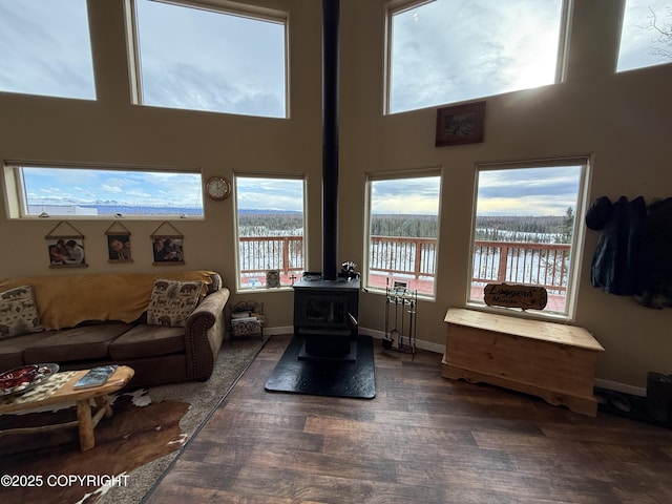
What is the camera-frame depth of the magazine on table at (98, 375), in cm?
166.9
